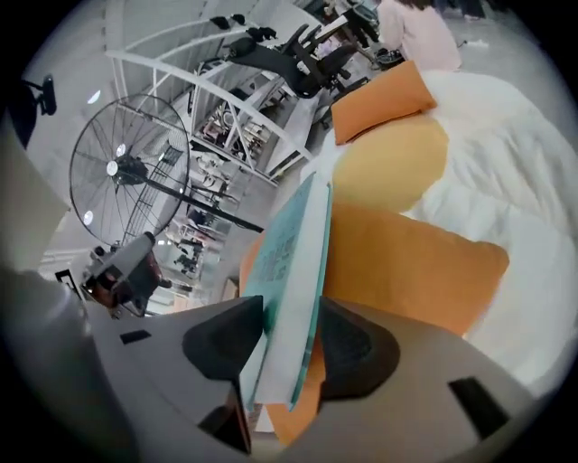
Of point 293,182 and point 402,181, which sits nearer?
point 402,181

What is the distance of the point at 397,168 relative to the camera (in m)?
0.274

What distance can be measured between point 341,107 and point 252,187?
1131mm

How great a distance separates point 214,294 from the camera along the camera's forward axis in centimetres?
104.9

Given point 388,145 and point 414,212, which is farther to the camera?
point 388,145

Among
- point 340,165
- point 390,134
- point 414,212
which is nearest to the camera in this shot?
point 414,212

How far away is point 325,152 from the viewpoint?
0.546 metres

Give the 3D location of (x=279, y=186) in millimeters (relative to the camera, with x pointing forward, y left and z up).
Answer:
(1456, 116, 472)

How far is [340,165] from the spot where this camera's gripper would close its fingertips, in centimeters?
47.8

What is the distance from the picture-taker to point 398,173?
0.272 meters

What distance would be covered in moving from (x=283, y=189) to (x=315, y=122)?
0.933m

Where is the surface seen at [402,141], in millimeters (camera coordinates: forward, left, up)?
(265, -302, 237)

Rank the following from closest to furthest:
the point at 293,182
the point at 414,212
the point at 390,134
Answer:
the point at 414,212 < the point at 390,134 < the point at 293,182

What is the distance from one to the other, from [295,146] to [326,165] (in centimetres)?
58.1

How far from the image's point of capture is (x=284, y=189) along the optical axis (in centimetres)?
133.9

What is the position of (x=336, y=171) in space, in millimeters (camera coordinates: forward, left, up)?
(459, -168, 212)

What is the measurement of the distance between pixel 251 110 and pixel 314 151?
2.088 feet

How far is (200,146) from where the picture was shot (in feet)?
6.198

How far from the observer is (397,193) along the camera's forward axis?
0.271m

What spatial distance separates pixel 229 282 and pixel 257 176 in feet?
3.559

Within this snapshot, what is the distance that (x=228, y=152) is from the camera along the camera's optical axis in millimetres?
1171

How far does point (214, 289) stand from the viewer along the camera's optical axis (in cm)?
105.7

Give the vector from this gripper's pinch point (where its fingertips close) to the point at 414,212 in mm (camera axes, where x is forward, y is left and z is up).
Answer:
(131, -283, 90)

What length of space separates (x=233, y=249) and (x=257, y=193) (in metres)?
0.625

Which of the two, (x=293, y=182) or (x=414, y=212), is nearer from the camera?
(x=414, y=212)
